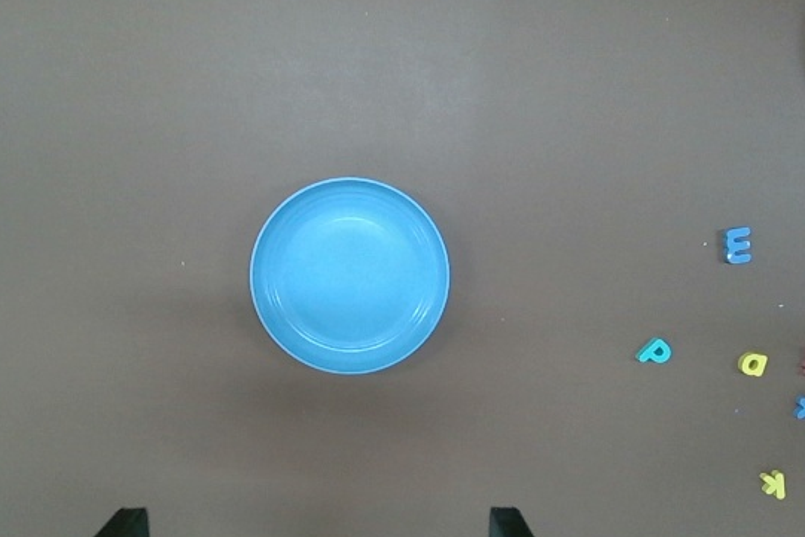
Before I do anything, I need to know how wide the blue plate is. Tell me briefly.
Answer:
19.5 cm wide.
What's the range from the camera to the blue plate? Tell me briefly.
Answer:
Depth: 58.3 cm.
